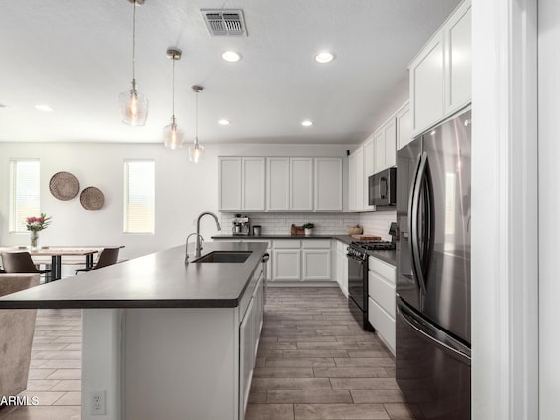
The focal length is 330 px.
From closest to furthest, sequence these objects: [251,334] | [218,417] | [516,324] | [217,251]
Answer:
1. [516,324]
2. [218,417]
3. [251,334]
4. [217,251]

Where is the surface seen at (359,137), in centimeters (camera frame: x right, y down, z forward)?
(139, -127, 573)

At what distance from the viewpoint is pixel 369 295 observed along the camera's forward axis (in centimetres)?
345

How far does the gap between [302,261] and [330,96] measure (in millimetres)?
2865

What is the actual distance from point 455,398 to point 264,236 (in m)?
4.39

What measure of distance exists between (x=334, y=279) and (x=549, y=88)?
4.96 m

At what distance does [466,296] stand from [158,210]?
5.87 metres

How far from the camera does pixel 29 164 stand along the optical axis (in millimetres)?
6344

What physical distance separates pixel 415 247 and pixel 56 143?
6.87 meters

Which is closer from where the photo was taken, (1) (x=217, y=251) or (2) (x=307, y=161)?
(1) (x=217, y=251)

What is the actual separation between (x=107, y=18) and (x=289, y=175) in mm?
3906

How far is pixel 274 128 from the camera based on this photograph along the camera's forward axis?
524 centimetres

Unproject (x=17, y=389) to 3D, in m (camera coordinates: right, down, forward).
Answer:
(-1.70, 1.16, 2.17)

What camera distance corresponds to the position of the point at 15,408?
2101mm

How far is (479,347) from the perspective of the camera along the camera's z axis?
1.12 meters

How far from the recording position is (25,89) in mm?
3698

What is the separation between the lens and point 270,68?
3102 mm

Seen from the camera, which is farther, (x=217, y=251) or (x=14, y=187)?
(x=14, y=187)

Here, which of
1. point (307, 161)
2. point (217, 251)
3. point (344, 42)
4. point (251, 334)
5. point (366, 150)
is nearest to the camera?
point (251, 334)

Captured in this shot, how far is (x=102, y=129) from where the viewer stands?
537 centimetres

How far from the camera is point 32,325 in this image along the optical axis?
226cm

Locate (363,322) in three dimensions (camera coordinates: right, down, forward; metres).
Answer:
(0.89, 1.19, 3.49)

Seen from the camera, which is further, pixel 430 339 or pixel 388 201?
pixel 388 201
